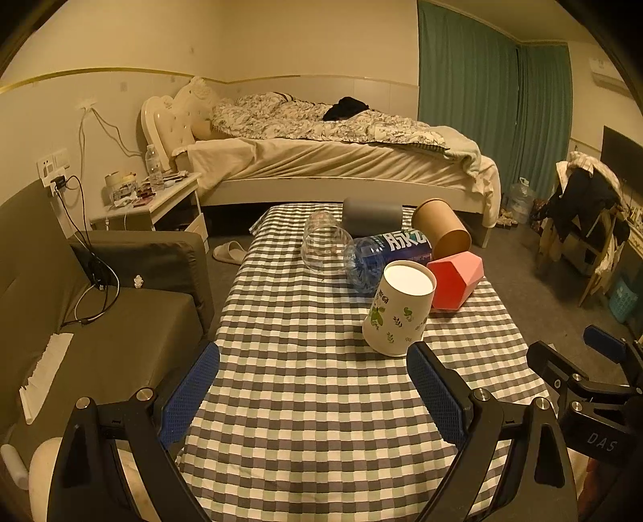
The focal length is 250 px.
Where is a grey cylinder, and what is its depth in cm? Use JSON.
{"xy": [362, 216], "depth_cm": 39.9}
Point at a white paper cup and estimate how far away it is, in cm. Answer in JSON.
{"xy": [394, 323], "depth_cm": 22.4}
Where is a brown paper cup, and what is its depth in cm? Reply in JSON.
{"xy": [434, 218], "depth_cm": 36.2}
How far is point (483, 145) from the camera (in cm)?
230.5
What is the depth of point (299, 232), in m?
0.455
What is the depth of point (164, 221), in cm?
114.1
